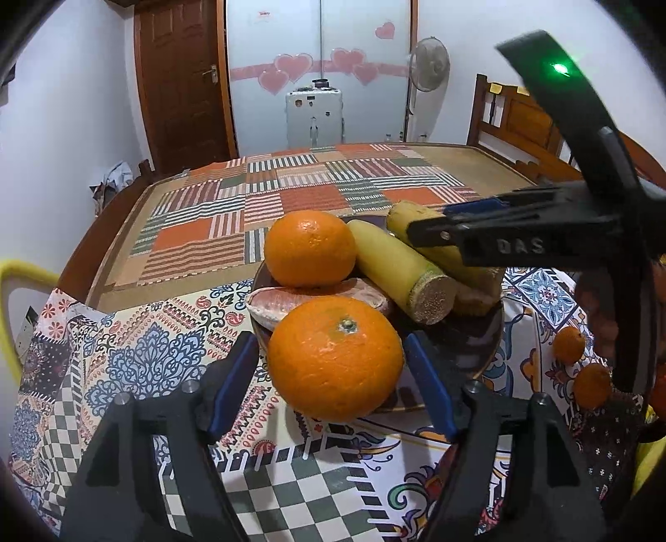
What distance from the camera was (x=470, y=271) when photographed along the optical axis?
146 mm

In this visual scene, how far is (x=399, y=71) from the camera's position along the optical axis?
1621 millimetres

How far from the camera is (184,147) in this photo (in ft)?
6.675

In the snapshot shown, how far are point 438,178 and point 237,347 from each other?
3.240 feet

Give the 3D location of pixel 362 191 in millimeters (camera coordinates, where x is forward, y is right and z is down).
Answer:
(776, 90, -242)

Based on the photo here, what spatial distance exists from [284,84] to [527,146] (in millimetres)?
1677

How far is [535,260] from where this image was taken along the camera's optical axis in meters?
0.077

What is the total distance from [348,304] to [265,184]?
0.805 m

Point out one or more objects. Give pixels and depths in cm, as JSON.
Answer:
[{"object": "patterned cloth", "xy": [125, 355], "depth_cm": 16.3}, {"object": "dark round plate", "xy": [487, 334], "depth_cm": 15.3}]

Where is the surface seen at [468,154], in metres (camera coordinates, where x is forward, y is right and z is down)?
(1.228, 0.781, -0.659)

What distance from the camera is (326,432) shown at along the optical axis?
0.432ft

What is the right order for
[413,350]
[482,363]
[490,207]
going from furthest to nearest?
[490,207] → [482,363] → [413,350]

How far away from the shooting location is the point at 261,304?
0.163 metres

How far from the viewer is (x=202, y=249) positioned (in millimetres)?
570

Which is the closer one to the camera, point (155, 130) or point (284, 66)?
point (284, 66)

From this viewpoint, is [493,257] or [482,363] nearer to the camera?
[493,257]

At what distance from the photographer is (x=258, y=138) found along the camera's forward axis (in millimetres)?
1745

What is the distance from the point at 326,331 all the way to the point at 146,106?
2832 mm
